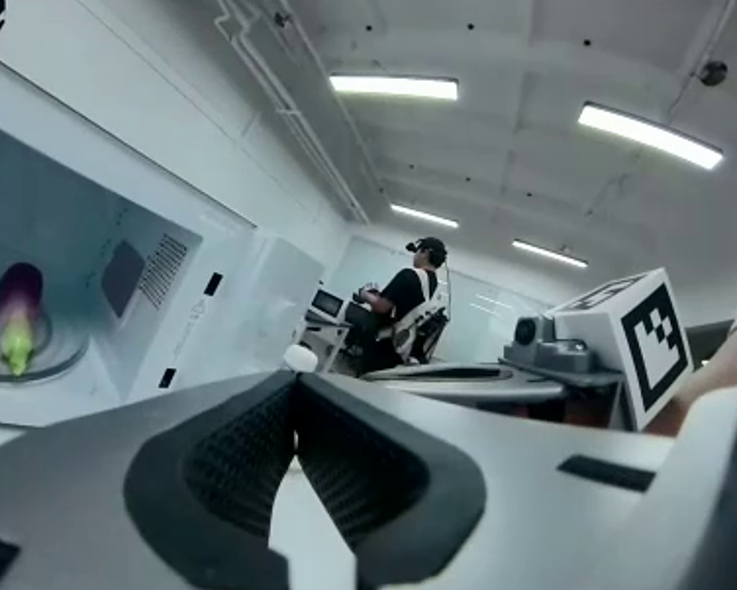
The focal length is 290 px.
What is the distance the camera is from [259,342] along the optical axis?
0.276 metres

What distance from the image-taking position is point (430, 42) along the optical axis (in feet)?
7.515

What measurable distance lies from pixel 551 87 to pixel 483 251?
3468mm

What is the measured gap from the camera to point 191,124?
229.5 cm

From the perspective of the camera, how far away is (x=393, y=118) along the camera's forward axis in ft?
12.098

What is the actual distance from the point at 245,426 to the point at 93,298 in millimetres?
368

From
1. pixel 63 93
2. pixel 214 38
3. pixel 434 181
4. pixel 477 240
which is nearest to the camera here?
pixel 63 93

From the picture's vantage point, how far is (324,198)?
4.983 metres

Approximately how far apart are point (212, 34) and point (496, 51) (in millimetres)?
2814

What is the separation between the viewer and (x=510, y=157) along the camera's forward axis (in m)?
3.675

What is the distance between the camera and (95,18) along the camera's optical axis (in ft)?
3.273

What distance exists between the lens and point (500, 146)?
3.506m

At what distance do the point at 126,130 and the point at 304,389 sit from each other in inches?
116.68

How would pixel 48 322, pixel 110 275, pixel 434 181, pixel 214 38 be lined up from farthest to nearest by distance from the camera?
pixel 434 181 > pixel 214 38 > pixel 110 275 > pixel 48 322

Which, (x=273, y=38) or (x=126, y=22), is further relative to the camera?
(x=273, y=38)

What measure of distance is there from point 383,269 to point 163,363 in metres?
5.667

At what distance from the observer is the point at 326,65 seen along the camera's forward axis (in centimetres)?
296.3

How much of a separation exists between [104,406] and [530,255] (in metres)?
6.222

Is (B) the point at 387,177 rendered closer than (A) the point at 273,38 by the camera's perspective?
No

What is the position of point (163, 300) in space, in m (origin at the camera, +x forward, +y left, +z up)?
(0.219, 0.174, -0.012)

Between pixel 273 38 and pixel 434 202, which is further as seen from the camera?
pixel 434 202

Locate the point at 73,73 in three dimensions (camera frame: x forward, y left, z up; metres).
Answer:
(1.106, 2.153, 1.605)

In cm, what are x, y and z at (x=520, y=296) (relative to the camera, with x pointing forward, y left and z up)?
(540.7, -275.9, -10.0)
